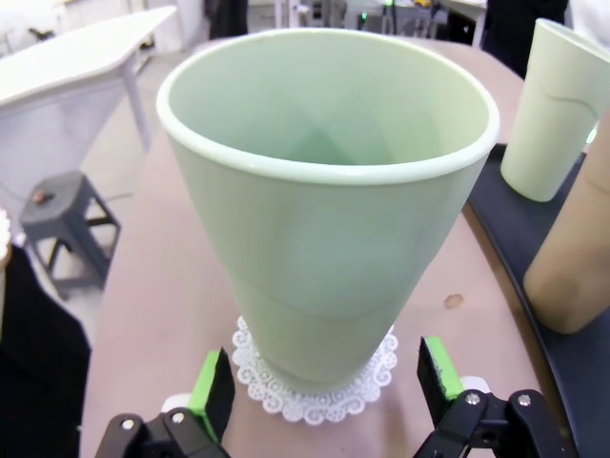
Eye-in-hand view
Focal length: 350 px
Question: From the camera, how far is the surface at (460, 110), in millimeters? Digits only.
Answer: 90

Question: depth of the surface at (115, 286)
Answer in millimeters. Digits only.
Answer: 223

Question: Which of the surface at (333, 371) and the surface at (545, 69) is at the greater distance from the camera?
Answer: surface at (545, 69)

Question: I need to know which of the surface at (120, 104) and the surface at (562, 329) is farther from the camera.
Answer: surface at (120, 104)

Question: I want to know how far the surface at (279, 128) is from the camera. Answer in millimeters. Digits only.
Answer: 124

